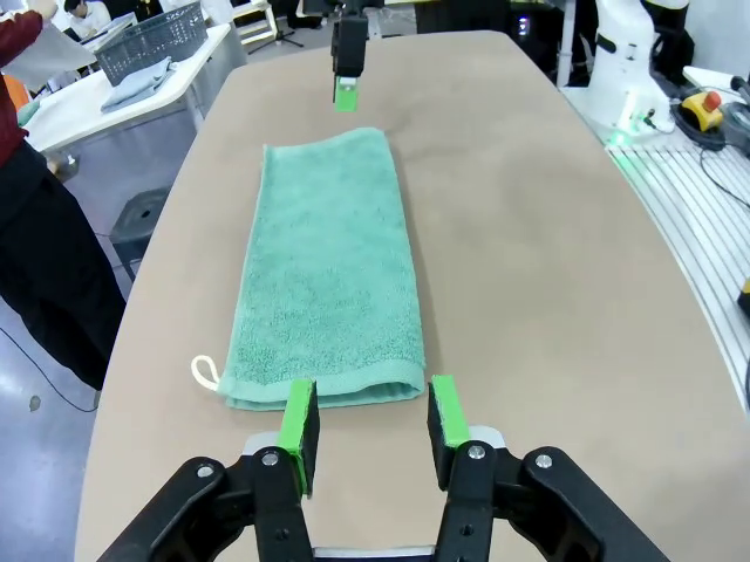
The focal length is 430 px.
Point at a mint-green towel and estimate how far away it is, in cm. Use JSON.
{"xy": [326, 313], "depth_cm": 38.2}
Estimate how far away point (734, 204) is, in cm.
58.3
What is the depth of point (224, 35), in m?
1.097
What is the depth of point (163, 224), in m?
0.504
